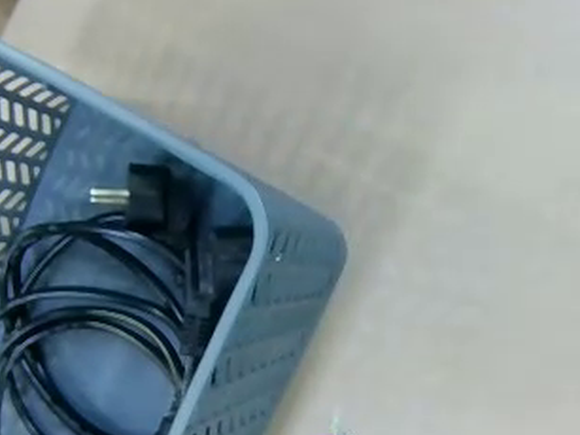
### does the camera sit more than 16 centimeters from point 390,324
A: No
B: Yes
B

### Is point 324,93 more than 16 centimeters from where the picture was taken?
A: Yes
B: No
A

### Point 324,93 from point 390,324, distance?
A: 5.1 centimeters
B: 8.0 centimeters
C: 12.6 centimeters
C

